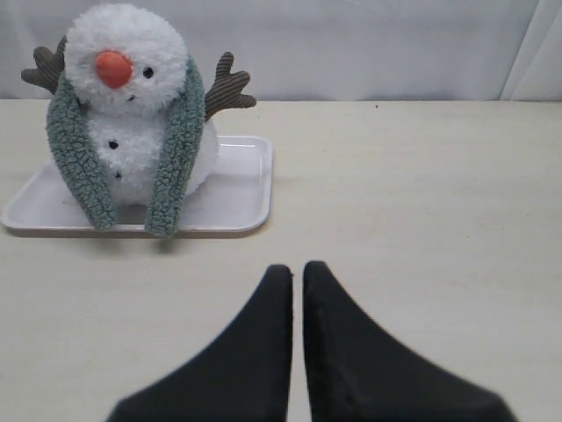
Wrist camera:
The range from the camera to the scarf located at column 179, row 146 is 38cm.
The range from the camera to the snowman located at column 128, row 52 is 35cm.
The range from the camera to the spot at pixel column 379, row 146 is 57cm.
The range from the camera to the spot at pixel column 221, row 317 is 34cm.
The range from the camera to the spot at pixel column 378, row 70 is 67cm.
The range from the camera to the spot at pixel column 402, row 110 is 67cm.
